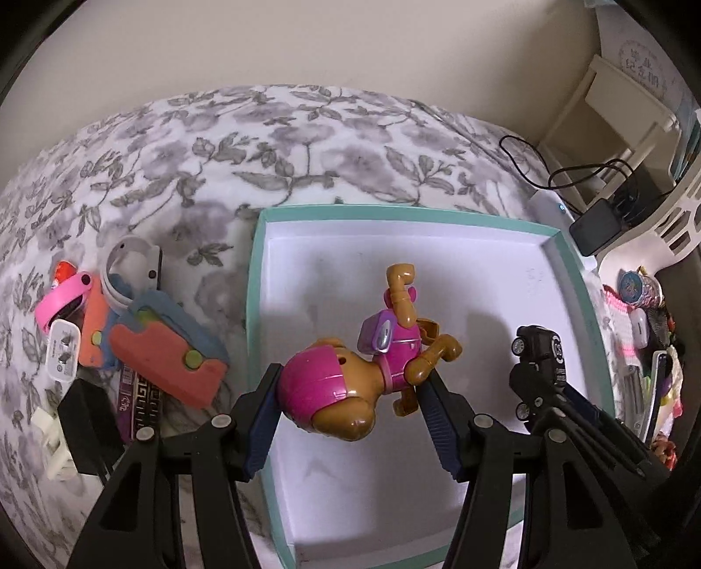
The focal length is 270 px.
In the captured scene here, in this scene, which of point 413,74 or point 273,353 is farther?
point 413,74

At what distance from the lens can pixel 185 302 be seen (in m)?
0.160

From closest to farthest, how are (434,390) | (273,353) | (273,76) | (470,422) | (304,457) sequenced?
(470,422), (434,390), (304,457), (273,353), (273,76)

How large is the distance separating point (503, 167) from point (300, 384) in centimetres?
37.1

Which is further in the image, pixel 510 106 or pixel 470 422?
pixel 510 106

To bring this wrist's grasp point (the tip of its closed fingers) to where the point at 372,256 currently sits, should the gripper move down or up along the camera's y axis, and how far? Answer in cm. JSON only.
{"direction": "up", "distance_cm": 6.7}

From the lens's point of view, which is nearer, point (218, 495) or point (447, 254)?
point (218, 495)

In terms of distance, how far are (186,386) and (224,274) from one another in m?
0.084

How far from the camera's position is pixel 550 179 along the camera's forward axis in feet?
1.046

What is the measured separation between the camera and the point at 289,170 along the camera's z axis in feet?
0.720

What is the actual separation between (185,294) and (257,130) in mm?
201

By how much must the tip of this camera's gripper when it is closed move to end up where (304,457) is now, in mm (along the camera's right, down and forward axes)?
(-25, 54, 3)

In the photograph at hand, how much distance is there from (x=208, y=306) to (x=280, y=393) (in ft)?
0.327

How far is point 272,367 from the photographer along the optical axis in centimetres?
10.9

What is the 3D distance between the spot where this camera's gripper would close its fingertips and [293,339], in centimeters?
4.6

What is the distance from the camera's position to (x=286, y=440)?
13.6cm

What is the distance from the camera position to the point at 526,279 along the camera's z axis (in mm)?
213

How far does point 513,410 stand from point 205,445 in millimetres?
195

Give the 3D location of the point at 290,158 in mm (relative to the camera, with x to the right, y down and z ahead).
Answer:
(-56, -136, 227)

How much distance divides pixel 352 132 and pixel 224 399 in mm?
287

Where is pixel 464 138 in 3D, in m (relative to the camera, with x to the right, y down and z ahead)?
(0.162, -0.229, 0.304)

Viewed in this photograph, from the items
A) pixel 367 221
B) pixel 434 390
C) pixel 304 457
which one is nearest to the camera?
pixel 434 390

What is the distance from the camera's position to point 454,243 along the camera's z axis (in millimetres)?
211

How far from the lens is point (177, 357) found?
0.393 feet

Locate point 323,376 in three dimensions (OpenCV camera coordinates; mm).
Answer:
(-9, 26, 91)

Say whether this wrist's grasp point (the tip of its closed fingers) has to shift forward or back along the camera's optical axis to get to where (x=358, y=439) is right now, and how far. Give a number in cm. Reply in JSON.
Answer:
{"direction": "back", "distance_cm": 4.3}

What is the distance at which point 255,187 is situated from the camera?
0.205 metres
